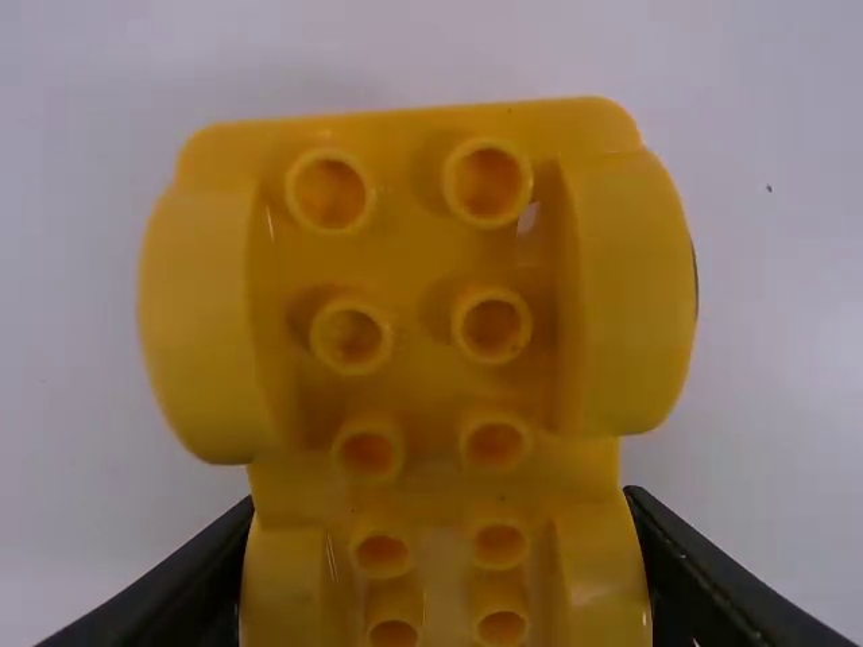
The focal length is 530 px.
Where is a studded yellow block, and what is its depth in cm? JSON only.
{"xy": [414, 316], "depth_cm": 6.6}
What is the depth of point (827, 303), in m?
0.101
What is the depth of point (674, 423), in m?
0.107
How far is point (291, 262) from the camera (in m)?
0.064
